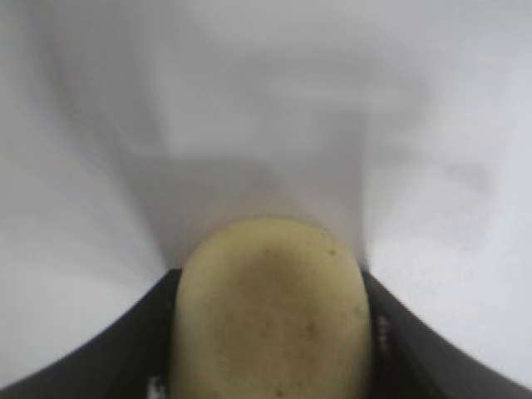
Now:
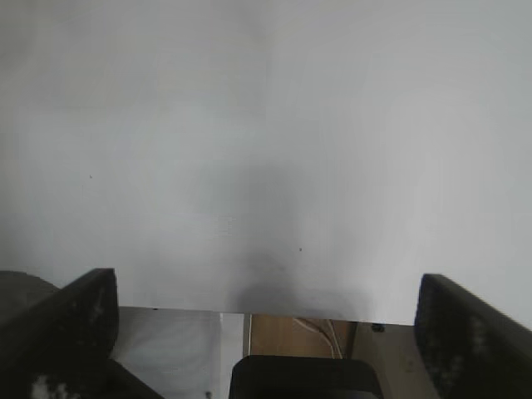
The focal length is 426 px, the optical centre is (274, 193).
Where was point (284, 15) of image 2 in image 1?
out of view
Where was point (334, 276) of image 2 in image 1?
out of view
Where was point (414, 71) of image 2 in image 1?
out of view
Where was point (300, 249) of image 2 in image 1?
out of view
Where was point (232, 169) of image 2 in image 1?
out of view
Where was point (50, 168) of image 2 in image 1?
out of view
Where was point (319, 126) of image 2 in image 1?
out of view
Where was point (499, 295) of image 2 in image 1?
out of view
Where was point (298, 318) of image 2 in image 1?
out of view
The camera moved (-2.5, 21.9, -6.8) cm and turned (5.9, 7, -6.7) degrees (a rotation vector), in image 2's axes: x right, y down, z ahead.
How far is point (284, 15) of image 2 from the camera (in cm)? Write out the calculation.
Match in image 1: out of view, so can't triangulate
Estimated depth: about 23.6 cm
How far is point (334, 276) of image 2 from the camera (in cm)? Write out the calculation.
Match in image 1: out of view, so can't triangulate
Estimated depth: about 29.2 cm
